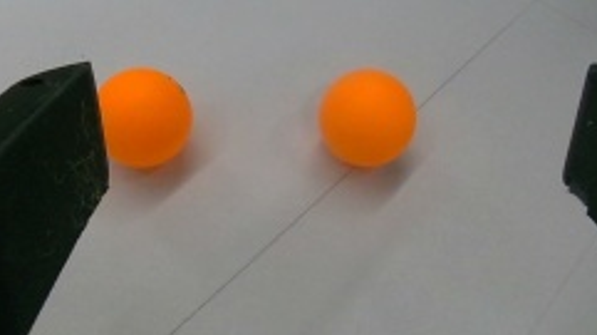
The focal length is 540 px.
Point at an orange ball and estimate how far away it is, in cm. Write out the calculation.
Location: (142, 100)
Opposite edges: (139, 67), (154, 166)
Span in the image = sqrt((154 - 139)^2 + (166 - 67)^2) = 100 px
Actual span ≈ 3.9 cm
Distance = focal length * actual span / span in the image = 540 * 3.9 / 100 = 21.1 cm
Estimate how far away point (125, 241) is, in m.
0.207
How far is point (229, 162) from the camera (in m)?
0.231
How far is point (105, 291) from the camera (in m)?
0.195
